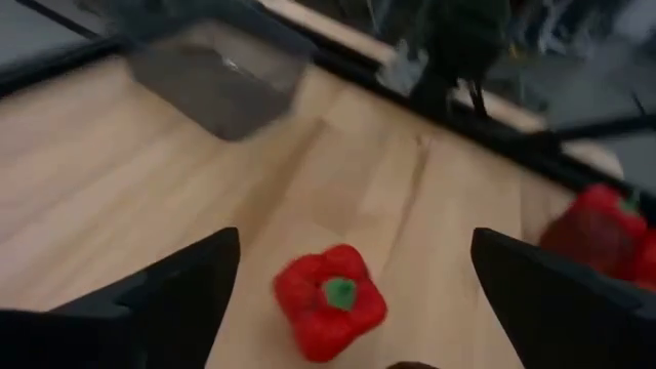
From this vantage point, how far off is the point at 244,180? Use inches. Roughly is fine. 13 inches
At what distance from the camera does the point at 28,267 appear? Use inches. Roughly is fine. 9 inches
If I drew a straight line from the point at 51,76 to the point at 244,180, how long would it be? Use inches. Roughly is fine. 9 inches
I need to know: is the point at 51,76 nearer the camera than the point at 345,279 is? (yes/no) no
